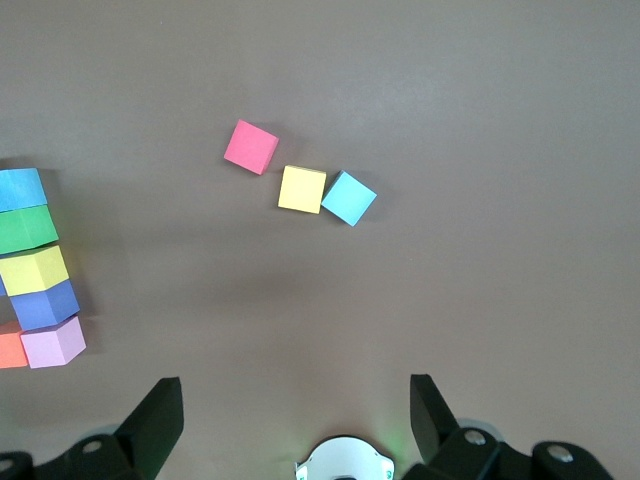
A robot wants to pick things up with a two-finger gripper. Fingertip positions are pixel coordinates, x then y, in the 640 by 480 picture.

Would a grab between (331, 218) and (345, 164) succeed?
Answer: Yes

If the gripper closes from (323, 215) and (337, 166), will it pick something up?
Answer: Yes

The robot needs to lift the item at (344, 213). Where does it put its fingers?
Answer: [[319, 217], [334, 167]]

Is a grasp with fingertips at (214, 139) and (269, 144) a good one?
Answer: No

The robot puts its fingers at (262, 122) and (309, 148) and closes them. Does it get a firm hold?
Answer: No

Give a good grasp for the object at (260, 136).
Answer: [[229, 135], [278, 159]]

